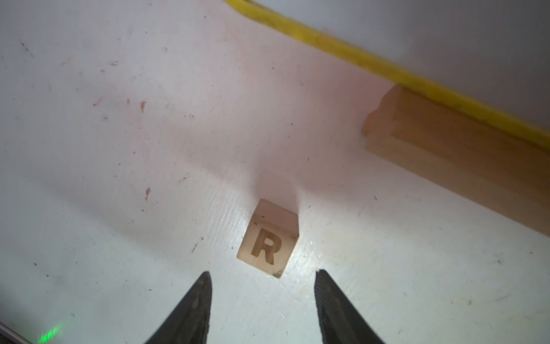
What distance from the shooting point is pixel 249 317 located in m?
0.161

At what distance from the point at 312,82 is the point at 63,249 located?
25.8cm

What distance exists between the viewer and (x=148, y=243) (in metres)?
0.163

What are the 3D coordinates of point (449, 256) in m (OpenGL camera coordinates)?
(0.120, -0.052, -0.126)

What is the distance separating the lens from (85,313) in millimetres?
191

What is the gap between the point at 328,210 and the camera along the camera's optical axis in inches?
5.30

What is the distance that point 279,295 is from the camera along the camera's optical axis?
0.153 meters

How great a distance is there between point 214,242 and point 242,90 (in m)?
0.108

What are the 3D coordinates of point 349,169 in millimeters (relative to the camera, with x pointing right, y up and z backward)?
(55, 1, -127)

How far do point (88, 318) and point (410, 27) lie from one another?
13.47 inches

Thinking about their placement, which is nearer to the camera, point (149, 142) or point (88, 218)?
point (149, 142)

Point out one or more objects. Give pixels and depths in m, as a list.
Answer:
- whiteboard [327,44]: 0.115 m
- table [119,149]: 0.151 m

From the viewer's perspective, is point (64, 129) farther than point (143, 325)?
No

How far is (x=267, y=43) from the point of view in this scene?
12.1cm

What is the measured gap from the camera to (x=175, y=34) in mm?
128

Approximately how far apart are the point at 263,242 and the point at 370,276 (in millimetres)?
84

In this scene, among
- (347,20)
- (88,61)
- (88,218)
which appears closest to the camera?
(347,20)

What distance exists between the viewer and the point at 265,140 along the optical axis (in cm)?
13.2
